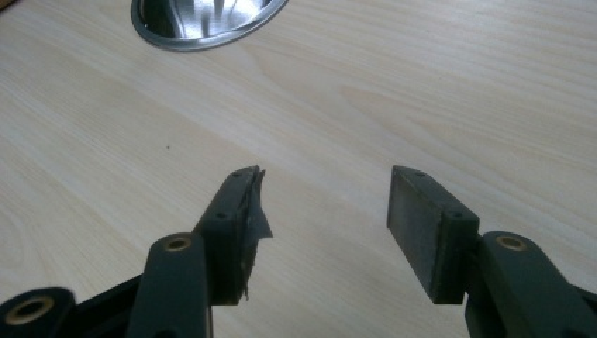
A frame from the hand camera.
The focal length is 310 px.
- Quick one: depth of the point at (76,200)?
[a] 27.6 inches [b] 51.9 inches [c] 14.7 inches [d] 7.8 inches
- d
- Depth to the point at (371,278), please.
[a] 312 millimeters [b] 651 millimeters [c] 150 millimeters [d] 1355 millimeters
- c
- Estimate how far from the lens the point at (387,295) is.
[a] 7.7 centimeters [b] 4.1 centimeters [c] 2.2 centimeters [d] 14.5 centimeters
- d
